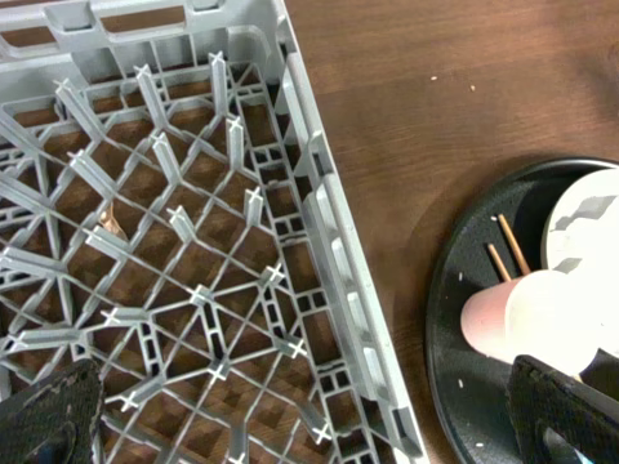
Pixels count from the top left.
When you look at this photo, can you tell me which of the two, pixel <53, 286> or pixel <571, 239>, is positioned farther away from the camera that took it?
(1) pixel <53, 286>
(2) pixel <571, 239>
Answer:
(2) pixel <571, 239>
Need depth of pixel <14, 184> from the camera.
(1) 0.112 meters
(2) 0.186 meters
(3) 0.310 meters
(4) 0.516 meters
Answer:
(3) 0.310 meters
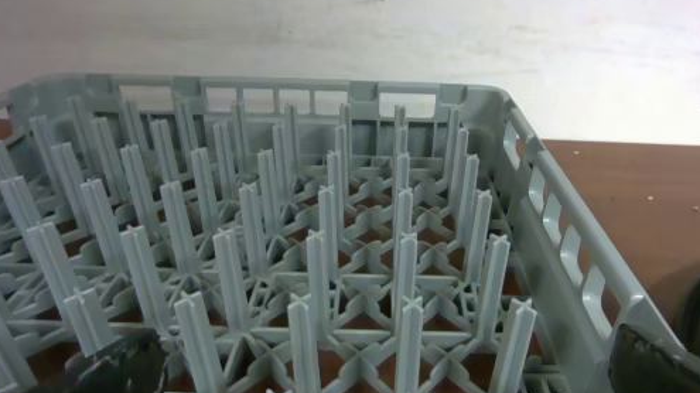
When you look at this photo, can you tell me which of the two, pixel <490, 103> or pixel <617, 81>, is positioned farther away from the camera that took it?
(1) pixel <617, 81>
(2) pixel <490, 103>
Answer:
(1) pixel <617, 81>
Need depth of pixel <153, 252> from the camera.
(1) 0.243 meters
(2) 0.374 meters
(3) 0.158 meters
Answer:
(2) 0.374 meters
